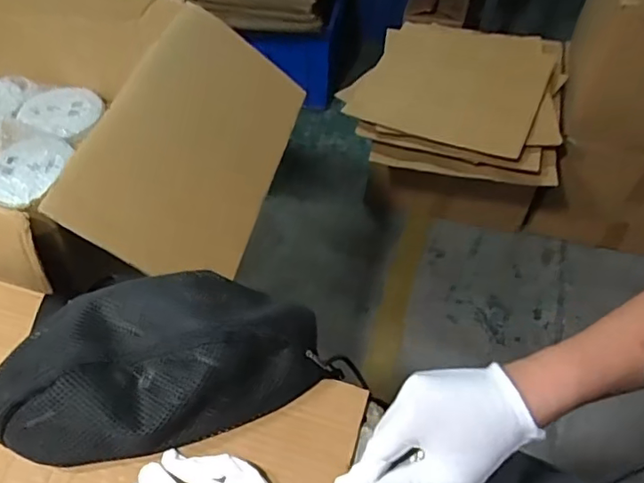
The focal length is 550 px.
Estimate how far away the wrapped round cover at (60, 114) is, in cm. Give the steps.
Edge pixels: (26, 99), (96, 123)
Real size ≈ 11.9 cm
Size in the image = √((96 - 26)² + (123 - 99)²) = 74 px
Distance = focal length × real size / size in the image = 550 × 11.9 / 74 = 88.4 cm
